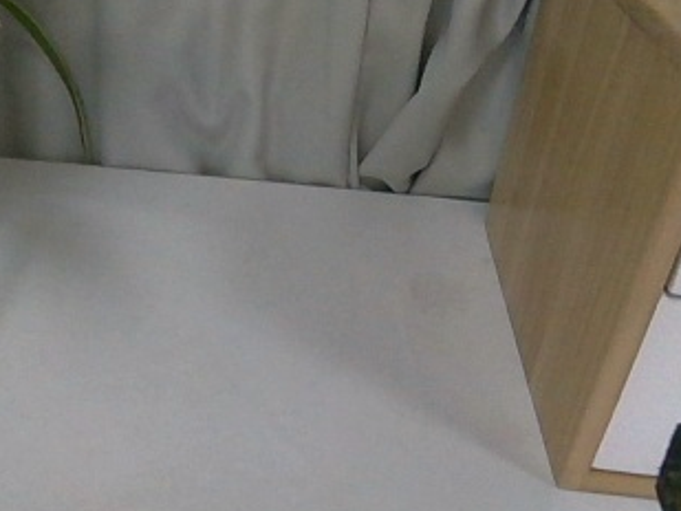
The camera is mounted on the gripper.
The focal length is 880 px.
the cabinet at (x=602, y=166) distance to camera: 42.8 centimetres
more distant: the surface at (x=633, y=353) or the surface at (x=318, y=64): the surface at (x=318, y=64)
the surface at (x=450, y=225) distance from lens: 66.0 centimetres
